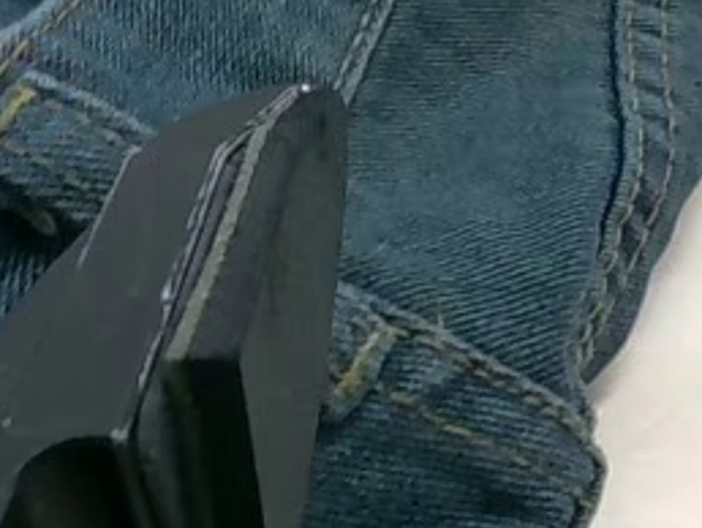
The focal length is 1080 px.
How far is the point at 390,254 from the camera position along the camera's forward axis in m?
0.145

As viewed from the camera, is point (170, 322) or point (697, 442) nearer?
point (170, 322)

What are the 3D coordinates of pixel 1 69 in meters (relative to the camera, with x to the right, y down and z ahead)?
(-0.043, -0.024, 0.138)

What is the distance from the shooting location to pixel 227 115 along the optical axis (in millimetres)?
82

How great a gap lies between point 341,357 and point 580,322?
0.119ft

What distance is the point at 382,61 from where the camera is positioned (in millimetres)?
165

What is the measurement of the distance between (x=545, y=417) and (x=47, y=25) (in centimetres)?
8.2

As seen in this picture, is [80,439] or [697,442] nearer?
[80,439]

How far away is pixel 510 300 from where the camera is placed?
5.69 inches

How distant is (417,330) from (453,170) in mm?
32

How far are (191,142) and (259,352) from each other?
0.73 inches

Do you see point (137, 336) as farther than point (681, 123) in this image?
No

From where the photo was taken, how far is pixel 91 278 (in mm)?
68

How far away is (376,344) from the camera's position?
134 millimetres

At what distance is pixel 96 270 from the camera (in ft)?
0.225

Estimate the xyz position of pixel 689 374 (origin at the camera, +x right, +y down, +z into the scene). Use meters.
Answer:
(0.051, 0.017, 0.161)

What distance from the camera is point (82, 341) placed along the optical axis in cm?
6.4

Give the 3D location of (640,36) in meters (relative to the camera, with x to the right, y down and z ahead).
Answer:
(0.051, -0.040, 0.185)

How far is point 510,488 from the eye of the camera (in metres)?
0.131

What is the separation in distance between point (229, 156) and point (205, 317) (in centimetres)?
1.5
